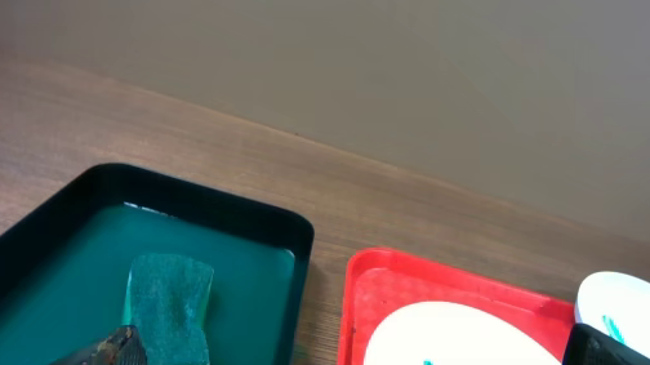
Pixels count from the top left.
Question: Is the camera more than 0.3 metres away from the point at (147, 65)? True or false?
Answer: True.

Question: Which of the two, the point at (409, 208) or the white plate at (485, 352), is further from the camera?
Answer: The point at (409, 208).

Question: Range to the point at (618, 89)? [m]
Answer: 0.552 metres.

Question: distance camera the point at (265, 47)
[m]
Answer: 0.571 metres.

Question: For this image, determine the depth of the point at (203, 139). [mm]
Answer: 533 millimetres.

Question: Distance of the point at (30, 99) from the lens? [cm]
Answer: 49.7 centimetres.

